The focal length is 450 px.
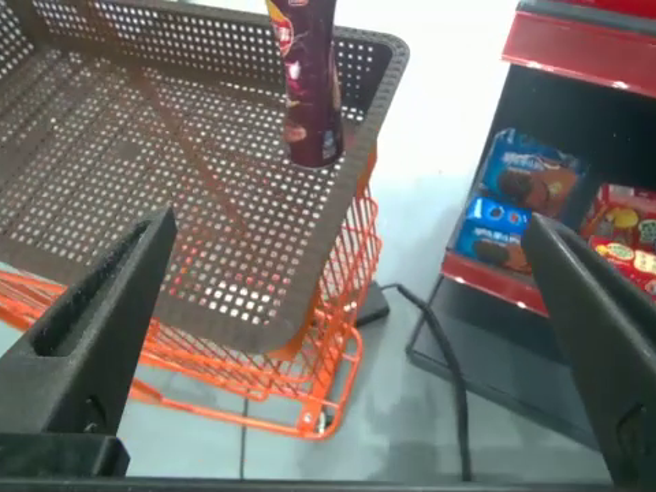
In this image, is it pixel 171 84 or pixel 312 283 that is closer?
pixel 312 283

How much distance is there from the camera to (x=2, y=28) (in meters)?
0.513

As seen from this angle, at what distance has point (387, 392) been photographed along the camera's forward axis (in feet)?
3.209

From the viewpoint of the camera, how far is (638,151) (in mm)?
611

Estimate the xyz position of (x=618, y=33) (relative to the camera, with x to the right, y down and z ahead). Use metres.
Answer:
(0.203, -0.148, 0.321)

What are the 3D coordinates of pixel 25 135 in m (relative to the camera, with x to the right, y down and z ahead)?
(-0.331, -0.120, 0.483)

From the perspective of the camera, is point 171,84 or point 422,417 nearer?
point 171,84

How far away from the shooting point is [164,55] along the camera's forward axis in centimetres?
51.5

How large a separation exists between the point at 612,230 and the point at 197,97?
1.899 ft

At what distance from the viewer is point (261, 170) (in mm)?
444

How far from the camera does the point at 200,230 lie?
0.410 m

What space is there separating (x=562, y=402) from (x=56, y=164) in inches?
37.62

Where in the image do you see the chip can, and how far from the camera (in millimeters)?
(306,82), 322 millimeters

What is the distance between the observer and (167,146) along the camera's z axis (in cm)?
46.7

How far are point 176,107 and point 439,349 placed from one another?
0.725m

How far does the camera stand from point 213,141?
46.7 cm

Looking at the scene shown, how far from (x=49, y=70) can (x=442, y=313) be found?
841 mm

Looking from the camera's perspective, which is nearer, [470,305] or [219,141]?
[219,141]
